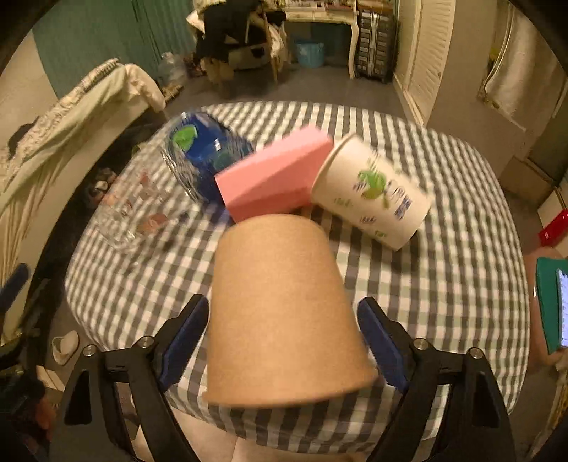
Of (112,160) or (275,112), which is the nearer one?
(275,112)

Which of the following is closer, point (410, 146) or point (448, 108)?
point (410, 146)

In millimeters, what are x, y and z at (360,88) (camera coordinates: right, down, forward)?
(636, -1242, 1417)

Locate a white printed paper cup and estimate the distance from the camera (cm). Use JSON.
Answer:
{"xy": [373, 192], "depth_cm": 13.8}

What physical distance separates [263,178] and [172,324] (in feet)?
0.380

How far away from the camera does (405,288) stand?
0.502 feet

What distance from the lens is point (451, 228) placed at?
17.5cm

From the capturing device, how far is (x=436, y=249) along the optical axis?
16.6cm

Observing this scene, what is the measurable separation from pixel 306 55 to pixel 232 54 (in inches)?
28.35

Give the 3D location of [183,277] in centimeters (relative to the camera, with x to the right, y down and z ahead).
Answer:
(-8.7, 3.4, 17.5)

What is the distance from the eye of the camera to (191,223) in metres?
0.203

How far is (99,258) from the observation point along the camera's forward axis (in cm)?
19.3

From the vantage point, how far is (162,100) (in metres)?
1.079

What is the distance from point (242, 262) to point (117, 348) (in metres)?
0.171

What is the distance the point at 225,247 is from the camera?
0.109 m

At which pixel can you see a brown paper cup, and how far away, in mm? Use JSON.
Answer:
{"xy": [280, 313], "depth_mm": 79}

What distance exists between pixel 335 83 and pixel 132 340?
2.009 meters

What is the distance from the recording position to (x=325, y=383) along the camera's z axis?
2.40 inches

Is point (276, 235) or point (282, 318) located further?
point (276, 235)
